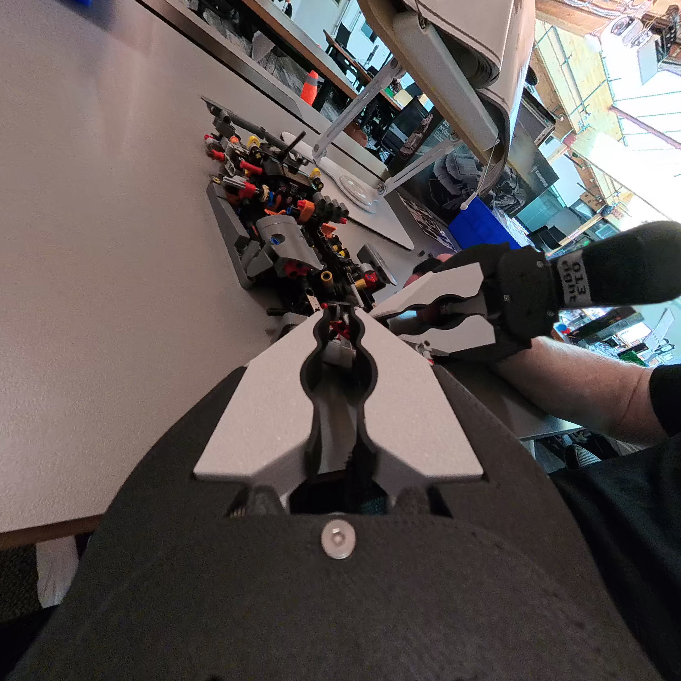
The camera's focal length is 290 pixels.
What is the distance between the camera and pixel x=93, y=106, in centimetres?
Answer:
19.9 centimetres
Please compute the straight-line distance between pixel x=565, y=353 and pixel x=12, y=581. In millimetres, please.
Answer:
915 millimetres
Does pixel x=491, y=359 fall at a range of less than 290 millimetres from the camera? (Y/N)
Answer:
Y
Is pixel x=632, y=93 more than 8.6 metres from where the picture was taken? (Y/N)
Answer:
N
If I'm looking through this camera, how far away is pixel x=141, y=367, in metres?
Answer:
0.123 metres
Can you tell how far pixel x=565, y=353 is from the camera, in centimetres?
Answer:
33.5 centimetres
